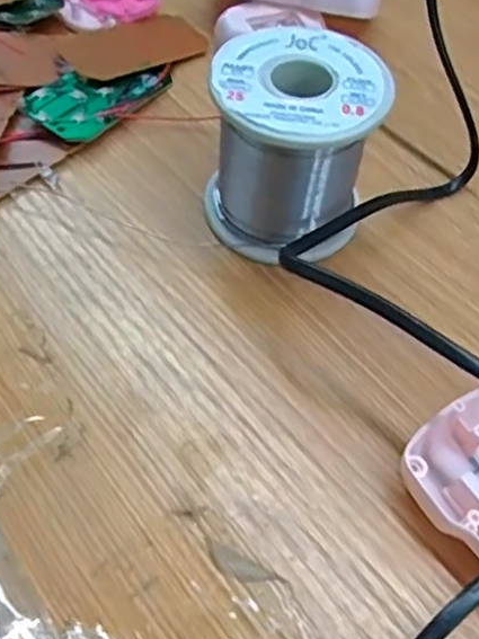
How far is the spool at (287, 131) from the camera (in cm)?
27.5
